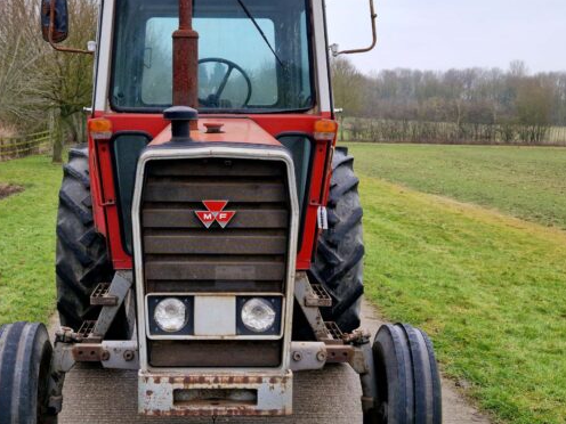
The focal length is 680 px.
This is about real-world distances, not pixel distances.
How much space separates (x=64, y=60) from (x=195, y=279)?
23311 mm

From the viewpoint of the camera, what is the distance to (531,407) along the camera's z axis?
456 cm

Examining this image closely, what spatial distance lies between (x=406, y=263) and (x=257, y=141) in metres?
6.62

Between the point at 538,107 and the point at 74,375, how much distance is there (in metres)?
63.3

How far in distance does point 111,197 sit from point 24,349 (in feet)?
3.57

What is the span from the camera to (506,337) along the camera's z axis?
243 inches

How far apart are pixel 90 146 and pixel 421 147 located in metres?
51.0

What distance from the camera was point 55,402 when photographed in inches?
123

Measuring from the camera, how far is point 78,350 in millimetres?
3092

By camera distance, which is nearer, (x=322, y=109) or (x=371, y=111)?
(x=322, y=109)

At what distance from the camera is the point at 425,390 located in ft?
9.77

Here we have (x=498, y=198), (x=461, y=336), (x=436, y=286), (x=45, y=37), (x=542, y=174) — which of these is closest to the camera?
(x=45, y=37)

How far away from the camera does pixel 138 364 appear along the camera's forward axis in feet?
10.0

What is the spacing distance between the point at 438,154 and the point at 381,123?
1762 centimetres

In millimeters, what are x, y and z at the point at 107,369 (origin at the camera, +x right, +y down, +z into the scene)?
(-1256, 1135, 4792)

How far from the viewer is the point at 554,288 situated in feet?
27.4

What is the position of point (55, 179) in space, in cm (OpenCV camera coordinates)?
(-697, -100, 2044)

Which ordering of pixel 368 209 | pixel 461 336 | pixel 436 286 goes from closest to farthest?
pixel 461 336, pixel 436 286, pixel 368 209

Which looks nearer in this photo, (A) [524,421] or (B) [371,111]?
(A) [524,421]

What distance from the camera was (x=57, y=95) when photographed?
80.1 feet

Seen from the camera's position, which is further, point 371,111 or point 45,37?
point 371,111

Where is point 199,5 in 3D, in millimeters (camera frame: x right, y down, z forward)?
(-482, -1187, 3908)

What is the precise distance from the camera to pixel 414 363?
3047mm
